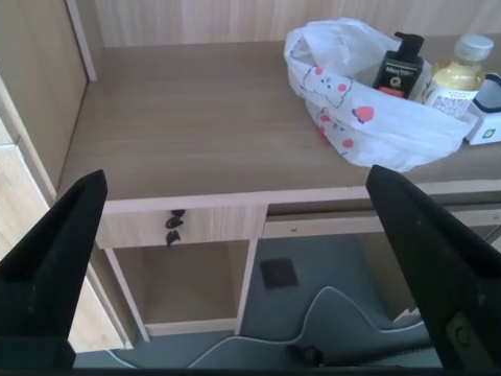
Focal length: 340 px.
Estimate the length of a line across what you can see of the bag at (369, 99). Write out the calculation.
Actual size ~ 30.6 cm
Edge pixels: (304, 26), (426, 162)
Apparent size = sqrt((426 - 304)**2 + (162 - 26)**2) = 183 px
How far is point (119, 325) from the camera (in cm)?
86.1
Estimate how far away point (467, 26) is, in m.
0.808
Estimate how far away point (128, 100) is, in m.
0.649
